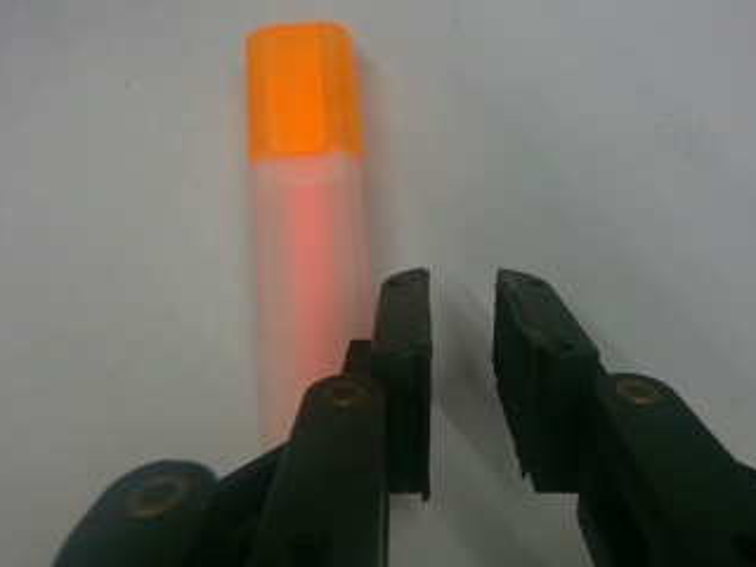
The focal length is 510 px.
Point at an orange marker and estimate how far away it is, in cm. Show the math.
Position in the image: (305, 147)
Opposite edges: (254, 236), (365, 232)
Apparent size = sqrt((365 - 254)^2 + (236 - 232)^2) = 111 px
Physical size: about 2.5 cm
Distance from the camera = focal length * physical size / apparent size = 510 * 2.5 / 111 = 11.5 cm
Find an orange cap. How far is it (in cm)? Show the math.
Position in the image: (301, 74)
Opposite edges: (247, 94), (353, 86)
Apparent size = sqrt((353 - 247)^2 + (94 - 86)^2) = 106 px
Physical size: about 2.5 cm
Distance from the camera = focal length * physical size / apparent size = 510 * 2.5 / 106 = 12.0 cm
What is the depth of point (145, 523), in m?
0.054
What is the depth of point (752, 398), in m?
0.118
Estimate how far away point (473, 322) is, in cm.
12.2
